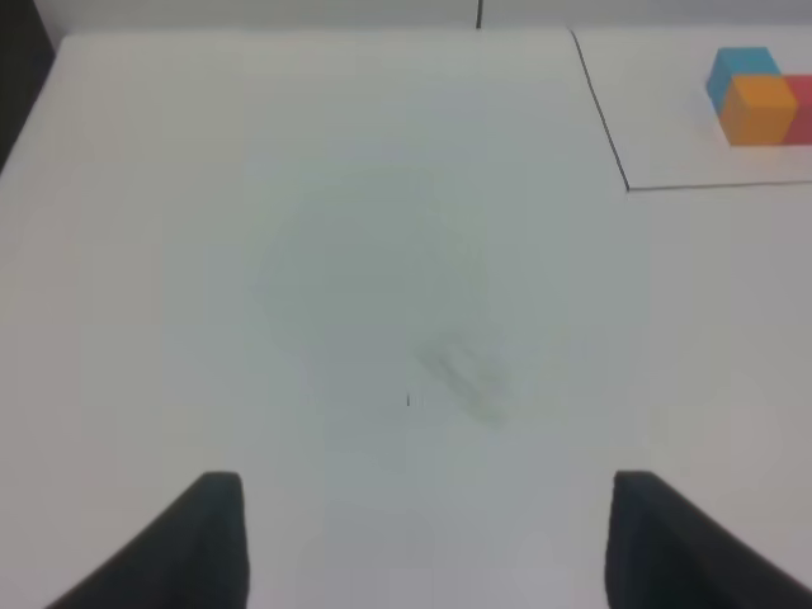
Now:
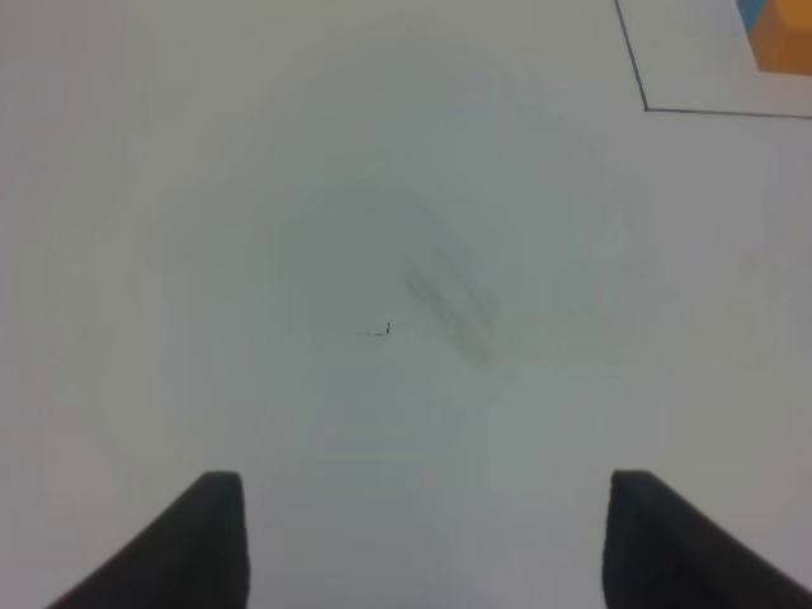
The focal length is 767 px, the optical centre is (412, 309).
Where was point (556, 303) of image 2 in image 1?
[556, 368]
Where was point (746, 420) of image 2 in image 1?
[736, 463]
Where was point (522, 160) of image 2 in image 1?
[518, 242]
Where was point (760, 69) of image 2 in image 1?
[731, 144]
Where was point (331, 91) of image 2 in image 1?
[347, 194]
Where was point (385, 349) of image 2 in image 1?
[405, 418]
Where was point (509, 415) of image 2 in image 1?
[520, 471]
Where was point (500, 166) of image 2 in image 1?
[499, 249]
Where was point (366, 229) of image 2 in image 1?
[383, 312]
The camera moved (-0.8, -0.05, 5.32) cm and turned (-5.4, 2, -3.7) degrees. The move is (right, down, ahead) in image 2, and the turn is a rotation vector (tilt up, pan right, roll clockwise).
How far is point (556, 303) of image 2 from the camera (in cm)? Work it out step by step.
In image 1: (556, 368)
Lens distortion: small
Without the rotation = (556, 368) rotated by (5.4, -2, 3.7) degrees = (526, 304)
Parallax in x = 526 - 556 = -30 px
Pixels from centre = 526 - 412 = 114 px
Depth = (focal length * move right - pixels from centre * move ahead) / parallax = (767 * (-0.8) - 114 * 5.32) / (-30) = (-613.6 - 606.48) / (-30) = -1220.08 / (-30) = 40.7 cm
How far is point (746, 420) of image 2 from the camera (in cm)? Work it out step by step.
In image 1: (736, 463)
Lens distortion: small
Without the rotation = (736, 463) rotated by (5.4, -2, 3.7) degrees = (692, 406)
Parallax in x = 692 - 746 = -54 px
Pixels from centre = 692 - 412 = 280 px
Depth = (focal length * move right - pixels from centre * move ahead) / parallax = (767 * (-0.8) - 280 * 5.32) / (-54) = (-613.6 - 1489.6) / (-54) = -2103.2 / (-54) = 38.9 cm
